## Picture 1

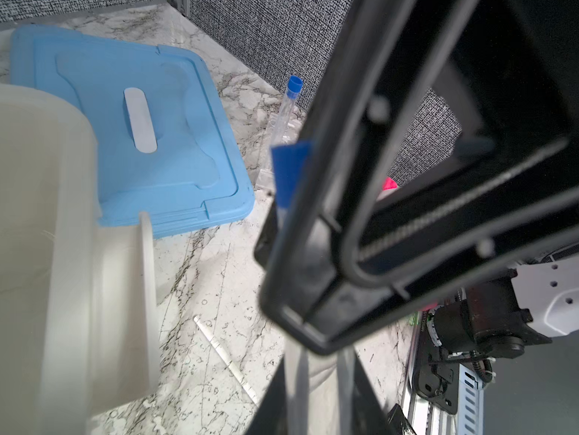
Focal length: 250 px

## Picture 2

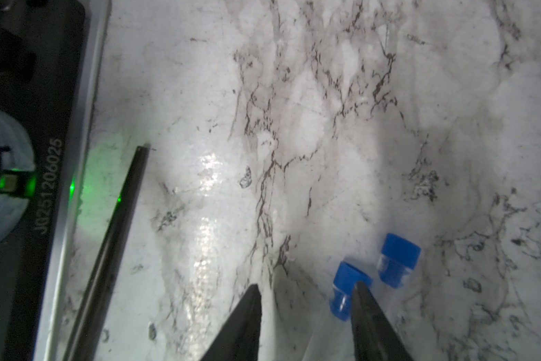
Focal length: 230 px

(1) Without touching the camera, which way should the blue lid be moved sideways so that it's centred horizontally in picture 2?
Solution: left
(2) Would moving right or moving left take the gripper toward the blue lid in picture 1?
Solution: left
